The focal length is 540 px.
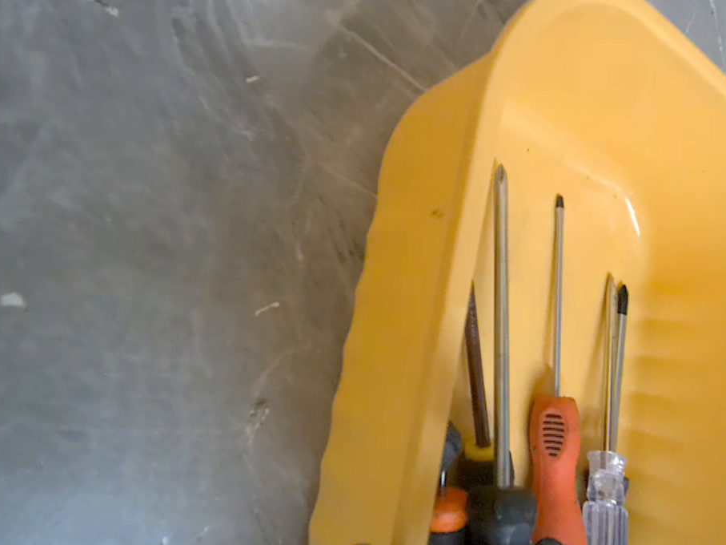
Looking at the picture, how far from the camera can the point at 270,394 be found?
15.7 centimetres

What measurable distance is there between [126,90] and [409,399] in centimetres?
9.5

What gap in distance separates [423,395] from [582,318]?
130 mm

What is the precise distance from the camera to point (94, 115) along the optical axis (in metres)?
0.136

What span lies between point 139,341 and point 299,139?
0.212 feet

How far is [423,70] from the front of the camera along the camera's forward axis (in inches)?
7.00

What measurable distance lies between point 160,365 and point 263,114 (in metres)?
0.067

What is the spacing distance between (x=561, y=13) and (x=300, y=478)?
0.141 meters

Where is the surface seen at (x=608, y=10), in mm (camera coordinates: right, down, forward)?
(70, -69, 141)

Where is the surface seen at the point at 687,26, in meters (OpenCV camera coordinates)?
(0.169, -0.120, 0.255)

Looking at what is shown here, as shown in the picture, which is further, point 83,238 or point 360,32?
point 360,32

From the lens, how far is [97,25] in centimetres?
13.6

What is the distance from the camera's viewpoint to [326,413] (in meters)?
0.165

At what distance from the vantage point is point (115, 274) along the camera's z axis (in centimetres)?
13.9

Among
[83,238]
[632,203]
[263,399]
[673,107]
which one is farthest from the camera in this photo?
[632,203]

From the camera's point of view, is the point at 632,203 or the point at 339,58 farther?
the point at 632,203

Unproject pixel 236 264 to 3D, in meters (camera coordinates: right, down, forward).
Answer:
(-0.032, -0.002, 0.151)

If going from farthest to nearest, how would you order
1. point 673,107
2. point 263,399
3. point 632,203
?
1. point 632,203
2. point 673,107
3. point 263,399

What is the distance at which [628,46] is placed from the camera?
0.155 m

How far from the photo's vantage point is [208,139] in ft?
0.484

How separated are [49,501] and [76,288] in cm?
4.5

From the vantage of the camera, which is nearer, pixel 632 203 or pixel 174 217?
pixel 174 217

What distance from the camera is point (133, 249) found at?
140 mm
